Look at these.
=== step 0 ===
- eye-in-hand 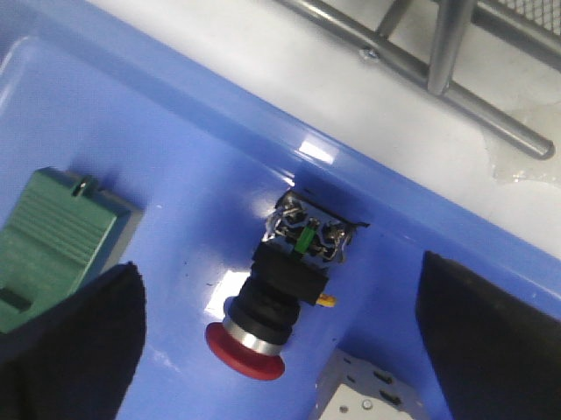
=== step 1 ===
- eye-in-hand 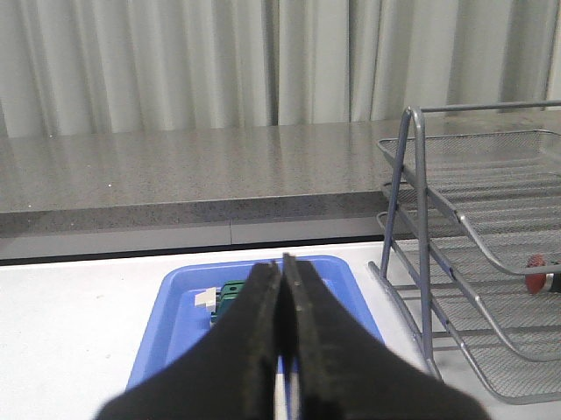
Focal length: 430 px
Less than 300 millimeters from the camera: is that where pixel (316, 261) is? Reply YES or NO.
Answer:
NO.
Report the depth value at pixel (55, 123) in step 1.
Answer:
Approx. 1216 millimeters.
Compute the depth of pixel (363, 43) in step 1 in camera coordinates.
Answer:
Approx. 1173 millimeters.
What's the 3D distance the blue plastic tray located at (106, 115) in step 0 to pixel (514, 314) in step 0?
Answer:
Approx. 199 millimeters.
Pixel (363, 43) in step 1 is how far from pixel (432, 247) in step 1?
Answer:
Approx. 872 millimeters.
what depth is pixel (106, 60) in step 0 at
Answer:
Approx. 203 millimeters.
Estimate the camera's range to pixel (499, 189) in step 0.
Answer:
Approx. 208 millimeters.
